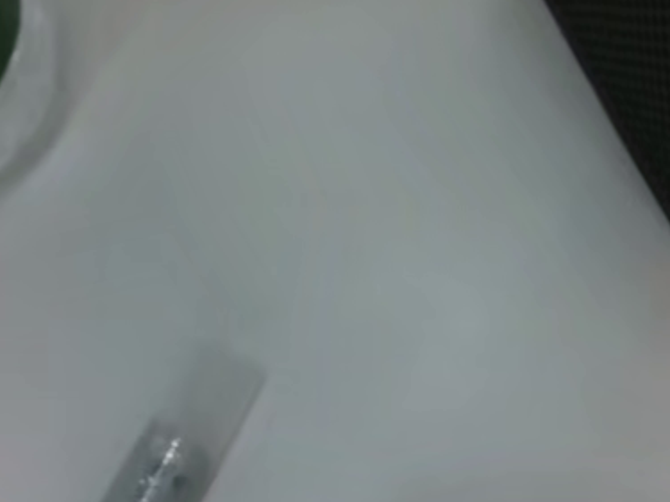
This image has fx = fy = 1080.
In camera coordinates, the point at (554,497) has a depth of 0.197 metres.
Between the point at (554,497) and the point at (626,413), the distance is 0.021 metres.
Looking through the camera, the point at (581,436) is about 0.200 metres away.
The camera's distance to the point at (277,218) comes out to 0.217 metres.
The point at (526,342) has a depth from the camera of 0.205 metres.
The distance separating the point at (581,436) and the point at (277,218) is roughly 0.073 metres.
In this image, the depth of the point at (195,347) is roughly 0.211 metres.
